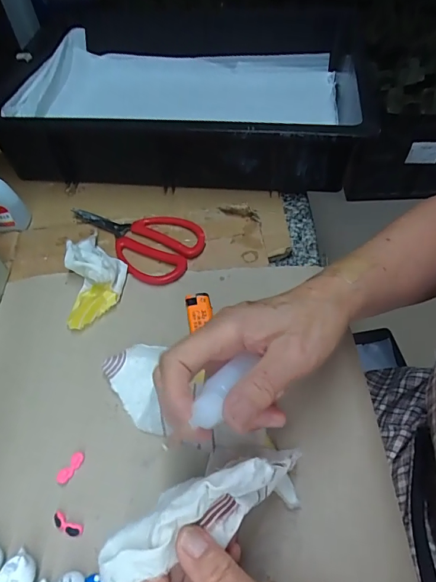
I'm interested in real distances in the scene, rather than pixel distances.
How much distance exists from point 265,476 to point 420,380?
260 mm

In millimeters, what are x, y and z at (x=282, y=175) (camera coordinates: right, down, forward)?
(74, -132, 458)

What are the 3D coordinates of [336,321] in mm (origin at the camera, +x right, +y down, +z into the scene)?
(72, 19, 244)

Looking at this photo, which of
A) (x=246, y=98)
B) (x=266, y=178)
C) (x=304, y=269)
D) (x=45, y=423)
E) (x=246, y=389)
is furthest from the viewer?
(x=246, y=98)

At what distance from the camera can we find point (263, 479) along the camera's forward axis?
0.737 feet

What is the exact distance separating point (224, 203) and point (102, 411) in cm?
26.0

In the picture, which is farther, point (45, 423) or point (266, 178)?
point (266, 178)

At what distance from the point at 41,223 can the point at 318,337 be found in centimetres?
37.6

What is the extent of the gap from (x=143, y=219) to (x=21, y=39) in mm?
387

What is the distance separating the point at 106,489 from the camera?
30.0 cm

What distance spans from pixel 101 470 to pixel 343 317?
0.215 m

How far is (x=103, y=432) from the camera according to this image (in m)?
0.323

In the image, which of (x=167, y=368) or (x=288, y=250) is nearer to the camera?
(x=167, y=368)

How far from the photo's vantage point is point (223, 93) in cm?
68.8

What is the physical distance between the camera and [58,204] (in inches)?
19.45

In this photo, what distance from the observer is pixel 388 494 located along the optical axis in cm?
29.5

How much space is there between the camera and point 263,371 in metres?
0.217

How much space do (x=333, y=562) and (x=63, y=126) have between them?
475mm

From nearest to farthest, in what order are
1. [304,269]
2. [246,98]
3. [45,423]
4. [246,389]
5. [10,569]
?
[246,389], [10,569], [45,423], [304,269], [246,98]

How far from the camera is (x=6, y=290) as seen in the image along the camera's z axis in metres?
0.416

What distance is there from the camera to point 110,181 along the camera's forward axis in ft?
1.665

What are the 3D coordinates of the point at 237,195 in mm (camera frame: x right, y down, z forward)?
(24, -115, 482)
